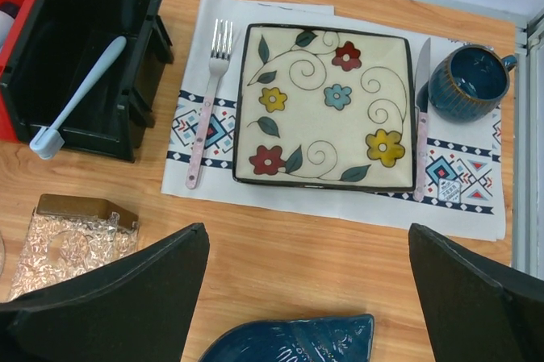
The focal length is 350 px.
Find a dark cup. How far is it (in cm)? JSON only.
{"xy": [470, 80], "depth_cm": 42.4}
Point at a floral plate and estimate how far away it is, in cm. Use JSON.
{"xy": [326, 128], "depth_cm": 42.0}
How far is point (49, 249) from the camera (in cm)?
30.3
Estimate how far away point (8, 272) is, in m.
0.36
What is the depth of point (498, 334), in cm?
7.8
